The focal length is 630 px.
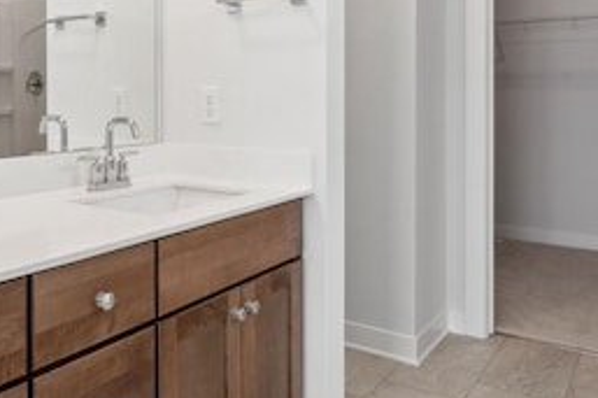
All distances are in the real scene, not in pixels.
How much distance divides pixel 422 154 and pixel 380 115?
24 cm

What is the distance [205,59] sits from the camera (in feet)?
6.52

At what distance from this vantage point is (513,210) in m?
5.14

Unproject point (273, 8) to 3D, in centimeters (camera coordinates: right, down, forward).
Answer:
(-8, -57, 183)

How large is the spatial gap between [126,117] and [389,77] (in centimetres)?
125

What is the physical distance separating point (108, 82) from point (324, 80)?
703 millimetres

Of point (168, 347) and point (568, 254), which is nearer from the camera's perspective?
point (168, 347)

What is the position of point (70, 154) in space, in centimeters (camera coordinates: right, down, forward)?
(-69, -14, 183)

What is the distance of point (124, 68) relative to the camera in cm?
199

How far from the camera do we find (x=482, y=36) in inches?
118

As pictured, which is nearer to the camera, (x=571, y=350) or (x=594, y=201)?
(x=571, y=350)

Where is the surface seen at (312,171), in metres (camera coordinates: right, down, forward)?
(0.03, -0.09, 1.85)

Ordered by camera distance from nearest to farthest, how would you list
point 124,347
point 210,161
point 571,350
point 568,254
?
point 124,347 < point 210,161 < point 571,350 < point 568,254

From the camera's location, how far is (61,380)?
111 cm

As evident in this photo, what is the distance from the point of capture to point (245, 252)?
5.23 feet

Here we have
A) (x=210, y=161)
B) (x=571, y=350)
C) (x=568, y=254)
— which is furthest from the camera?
(x=568, y=254)

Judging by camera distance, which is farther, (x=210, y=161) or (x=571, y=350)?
(x=571, y=350)

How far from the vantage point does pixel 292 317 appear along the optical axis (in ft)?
6.03

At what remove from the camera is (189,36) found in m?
2.01

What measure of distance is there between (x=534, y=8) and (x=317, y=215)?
11.9 ft

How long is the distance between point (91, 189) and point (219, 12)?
0.69 meters

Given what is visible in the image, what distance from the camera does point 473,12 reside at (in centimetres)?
298

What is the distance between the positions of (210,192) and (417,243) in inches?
48.0
